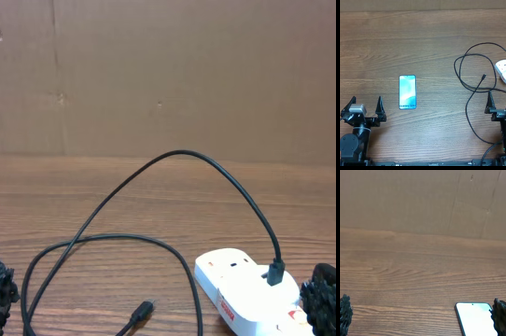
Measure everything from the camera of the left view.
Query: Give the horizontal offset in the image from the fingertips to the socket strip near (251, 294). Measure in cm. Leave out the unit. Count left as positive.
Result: -7.2
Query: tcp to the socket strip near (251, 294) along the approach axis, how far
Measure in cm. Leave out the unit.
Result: 11.4
